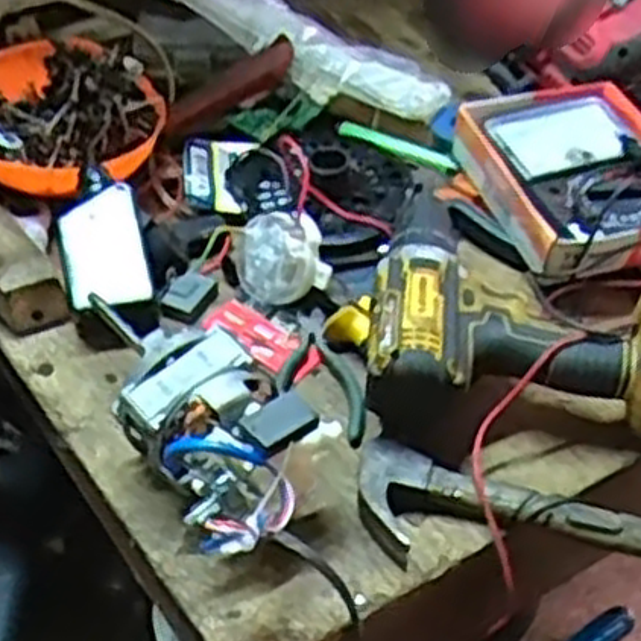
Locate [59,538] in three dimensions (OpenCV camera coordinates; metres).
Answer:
(-0.223, 0.186, 0.888)

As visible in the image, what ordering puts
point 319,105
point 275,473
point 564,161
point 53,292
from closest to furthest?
1. point 275,473
2. point 53,292
3. point 564,161
4. point 319,105

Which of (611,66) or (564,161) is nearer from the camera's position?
(564,161)

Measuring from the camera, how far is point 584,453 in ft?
2.055

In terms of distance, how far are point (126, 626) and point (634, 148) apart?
567mm

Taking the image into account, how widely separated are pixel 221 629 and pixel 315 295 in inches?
9.80

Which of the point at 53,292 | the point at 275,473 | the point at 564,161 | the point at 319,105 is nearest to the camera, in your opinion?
the point at 275,473

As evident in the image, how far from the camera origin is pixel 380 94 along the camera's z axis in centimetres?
85.4

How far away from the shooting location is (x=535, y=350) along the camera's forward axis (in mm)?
612

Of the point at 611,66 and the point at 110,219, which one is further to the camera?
the point at 611,66

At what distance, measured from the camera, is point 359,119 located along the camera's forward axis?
867mm

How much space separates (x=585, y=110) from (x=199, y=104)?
0.296 meters

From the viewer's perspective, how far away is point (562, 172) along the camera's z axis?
2.508 ft

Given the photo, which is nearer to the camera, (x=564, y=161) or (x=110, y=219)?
(x=110, y=219)

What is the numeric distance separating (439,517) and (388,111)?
0.377 metres

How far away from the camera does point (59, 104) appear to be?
2.583 ft

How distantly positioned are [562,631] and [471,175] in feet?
1.316

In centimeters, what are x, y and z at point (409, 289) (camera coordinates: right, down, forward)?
(5.2, -1.7, 62.7)

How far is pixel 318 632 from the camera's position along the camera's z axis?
532 mm

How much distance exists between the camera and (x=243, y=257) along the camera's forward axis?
0.728m

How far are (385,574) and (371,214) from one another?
0.918 ft

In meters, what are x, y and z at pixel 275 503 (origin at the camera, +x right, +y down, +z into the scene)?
(-0.023, 0.094, 0.533)

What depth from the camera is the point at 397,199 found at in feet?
2.495
